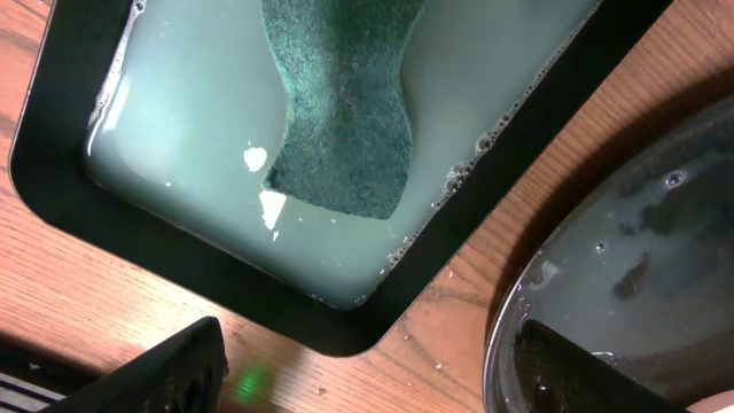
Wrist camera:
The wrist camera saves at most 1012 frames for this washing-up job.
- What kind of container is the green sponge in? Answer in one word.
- Tray
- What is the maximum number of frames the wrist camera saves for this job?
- The wrist camera saves at most 1012 frames.
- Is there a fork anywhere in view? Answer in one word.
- No
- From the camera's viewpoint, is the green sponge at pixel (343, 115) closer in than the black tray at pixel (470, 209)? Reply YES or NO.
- YES
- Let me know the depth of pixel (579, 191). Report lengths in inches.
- 8.4 in
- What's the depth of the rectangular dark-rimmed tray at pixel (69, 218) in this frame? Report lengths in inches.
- 7.2 in
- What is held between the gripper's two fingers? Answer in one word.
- Nothing
